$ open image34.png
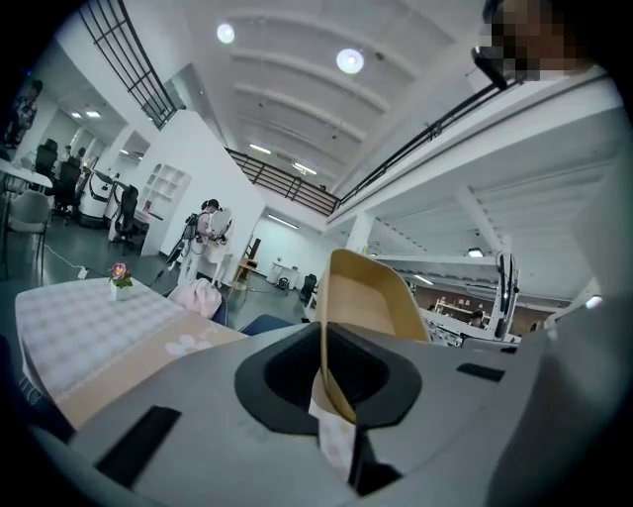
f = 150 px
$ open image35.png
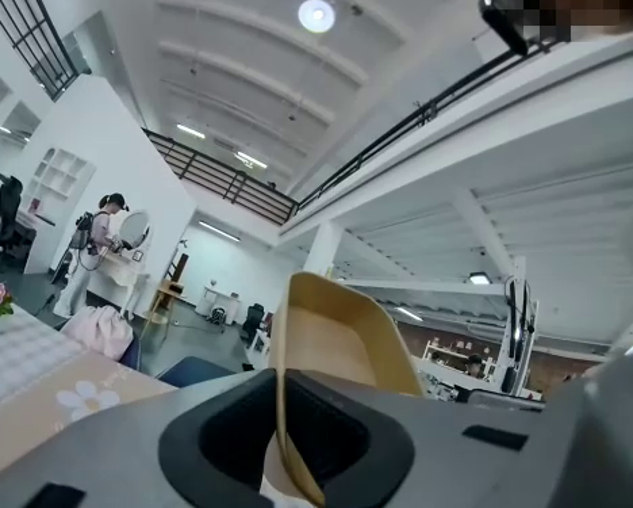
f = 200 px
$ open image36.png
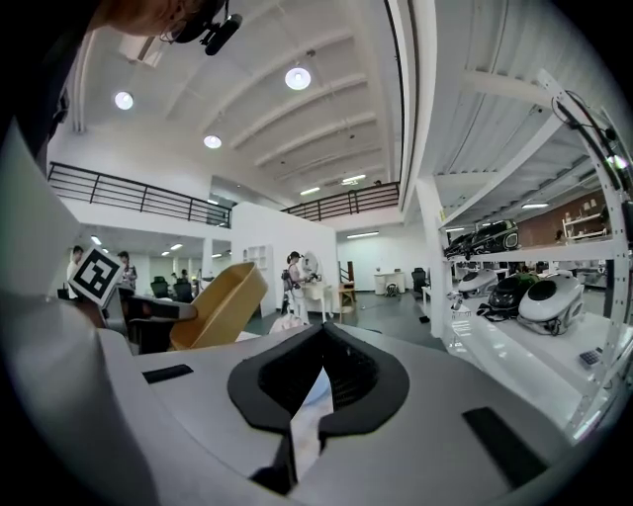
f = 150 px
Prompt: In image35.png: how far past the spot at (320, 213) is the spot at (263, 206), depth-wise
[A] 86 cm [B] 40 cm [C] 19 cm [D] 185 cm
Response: D

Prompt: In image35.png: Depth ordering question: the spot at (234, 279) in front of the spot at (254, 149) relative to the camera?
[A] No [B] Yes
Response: B

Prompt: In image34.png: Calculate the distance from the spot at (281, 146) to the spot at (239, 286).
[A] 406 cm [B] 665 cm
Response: B

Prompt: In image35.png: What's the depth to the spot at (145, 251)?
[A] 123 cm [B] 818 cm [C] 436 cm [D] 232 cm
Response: D

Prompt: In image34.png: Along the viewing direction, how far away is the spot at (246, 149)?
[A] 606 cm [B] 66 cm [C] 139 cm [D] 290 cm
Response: A

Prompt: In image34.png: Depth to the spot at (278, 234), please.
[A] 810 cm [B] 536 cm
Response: B

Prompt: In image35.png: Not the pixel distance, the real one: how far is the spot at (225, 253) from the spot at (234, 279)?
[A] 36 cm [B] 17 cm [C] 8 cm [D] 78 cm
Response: D

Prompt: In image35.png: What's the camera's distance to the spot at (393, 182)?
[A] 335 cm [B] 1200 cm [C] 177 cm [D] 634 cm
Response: C

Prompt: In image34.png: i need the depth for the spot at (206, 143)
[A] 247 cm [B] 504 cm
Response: A

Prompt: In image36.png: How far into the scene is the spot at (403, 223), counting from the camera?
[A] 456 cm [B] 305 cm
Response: A

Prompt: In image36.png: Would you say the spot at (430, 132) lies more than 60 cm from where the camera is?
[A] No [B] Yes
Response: B

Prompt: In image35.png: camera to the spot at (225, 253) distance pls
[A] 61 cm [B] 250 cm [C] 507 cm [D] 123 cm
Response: C

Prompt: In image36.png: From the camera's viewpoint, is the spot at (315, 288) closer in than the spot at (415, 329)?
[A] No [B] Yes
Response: A

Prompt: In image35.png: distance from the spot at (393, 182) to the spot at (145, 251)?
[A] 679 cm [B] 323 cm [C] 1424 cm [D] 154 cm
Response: B

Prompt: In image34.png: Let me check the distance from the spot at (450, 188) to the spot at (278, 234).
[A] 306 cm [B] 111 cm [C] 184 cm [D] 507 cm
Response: D

